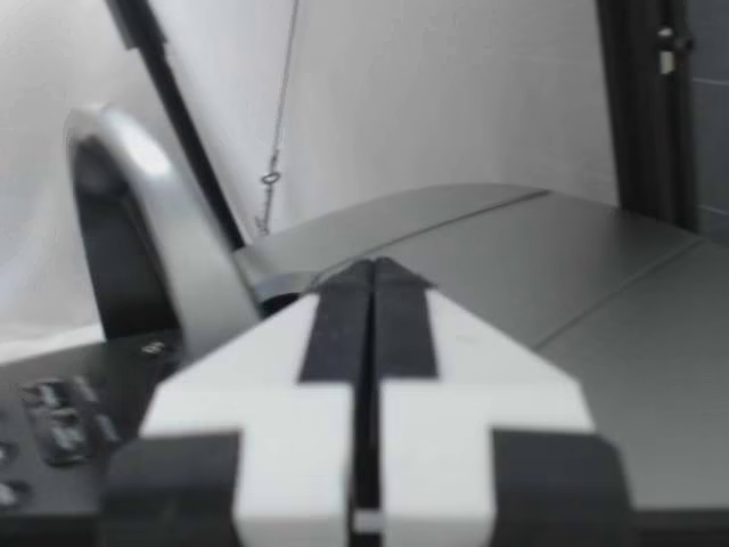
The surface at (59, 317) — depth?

862 millimetres

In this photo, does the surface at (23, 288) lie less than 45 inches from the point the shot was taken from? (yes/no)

yes

